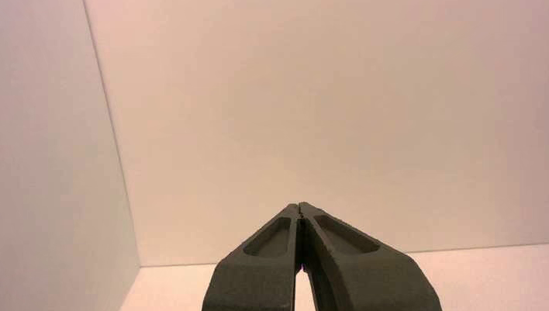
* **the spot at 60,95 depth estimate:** 46.4 centimetres.
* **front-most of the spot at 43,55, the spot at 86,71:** The spot at 43,55.
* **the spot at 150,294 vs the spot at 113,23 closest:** The spot at 113,23.
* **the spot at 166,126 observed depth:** 59.0 centimetres.
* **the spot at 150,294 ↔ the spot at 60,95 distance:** 38.8 centimetres.
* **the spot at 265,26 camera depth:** 53.5 centimetres.
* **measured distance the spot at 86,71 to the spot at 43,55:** 9.3 centimetres.
